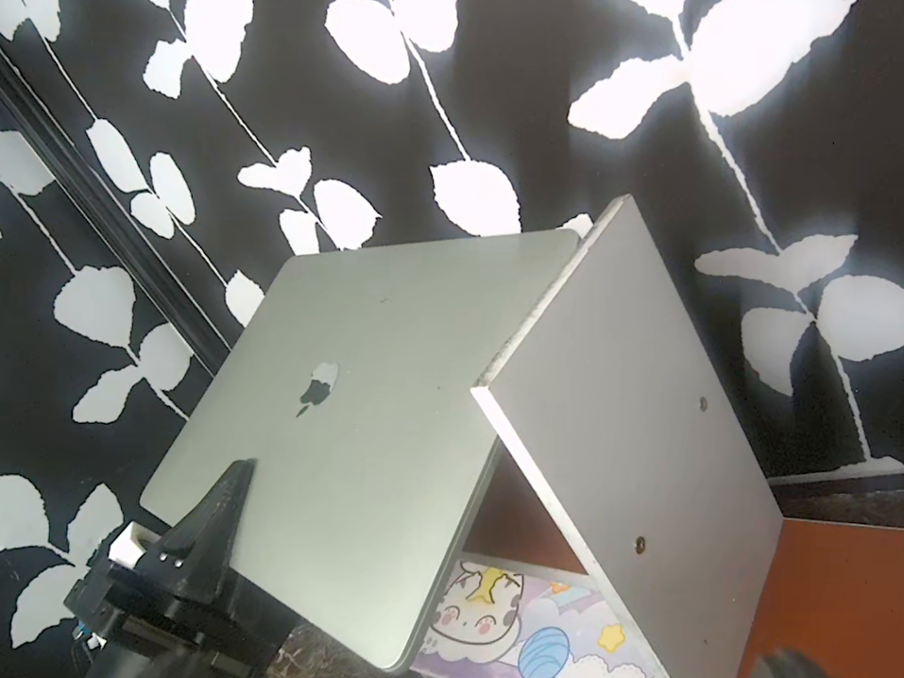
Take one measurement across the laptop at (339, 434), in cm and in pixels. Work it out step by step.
Real size ≈ 20.2 cm
Edge pixels: (270, 593), (422, 243)
Size in the image = sqrt((422 - 270)^2 + (593 - 243)^2) = 382 px
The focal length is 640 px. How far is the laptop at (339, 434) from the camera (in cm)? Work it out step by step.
Distance from the camera = focal length * real size / size in the image = 640 * 20.2 / 382 = 33.8 cm
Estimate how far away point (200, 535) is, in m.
0.344
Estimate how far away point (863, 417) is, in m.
0.553
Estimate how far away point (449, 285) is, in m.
0.360
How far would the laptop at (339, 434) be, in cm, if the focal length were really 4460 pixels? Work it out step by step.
Distance from the camera = focal length * real size / size in the image = 4460 * 20.2 / 382 = 235.8 cm
